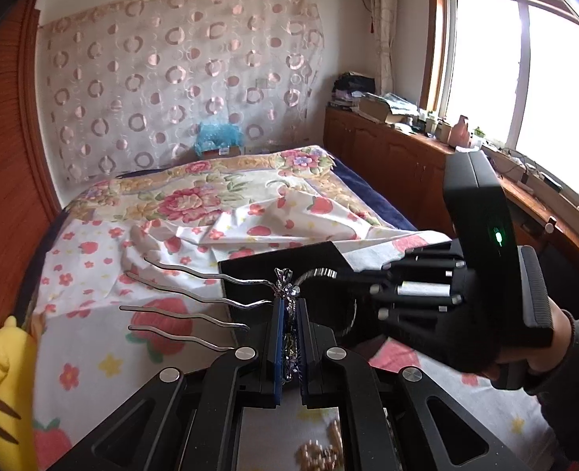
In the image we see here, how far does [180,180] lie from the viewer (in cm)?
110.8

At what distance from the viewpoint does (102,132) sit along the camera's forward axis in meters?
1.349

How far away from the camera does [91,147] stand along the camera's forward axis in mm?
1359

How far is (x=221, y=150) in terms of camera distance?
172.0cm

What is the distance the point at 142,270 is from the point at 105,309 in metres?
0.416

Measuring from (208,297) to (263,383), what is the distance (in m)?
0.223

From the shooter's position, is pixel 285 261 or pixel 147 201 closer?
pixel 285 261

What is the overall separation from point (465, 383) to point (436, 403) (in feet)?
0.770

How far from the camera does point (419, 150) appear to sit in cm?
128.2

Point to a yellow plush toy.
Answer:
(1, 392)

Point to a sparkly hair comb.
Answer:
(288, 293)

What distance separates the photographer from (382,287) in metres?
0.171

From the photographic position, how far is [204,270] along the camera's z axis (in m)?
0.663

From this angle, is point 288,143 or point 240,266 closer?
point 240,266

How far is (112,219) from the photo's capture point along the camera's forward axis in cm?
81.4

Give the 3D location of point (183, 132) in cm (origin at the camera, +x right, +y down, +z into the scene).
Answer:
(-83.7, -82.6, 169.0)

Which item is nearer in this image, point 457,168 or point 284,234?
point 457,168

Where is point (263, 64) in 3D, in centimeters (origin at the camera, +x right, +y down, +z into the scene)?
(-20.3, -136.0, 159.1)

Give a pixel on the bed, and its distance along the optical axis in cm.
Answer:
(104, 253), 65.2 cm

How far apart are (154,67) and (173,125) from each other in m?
0.524
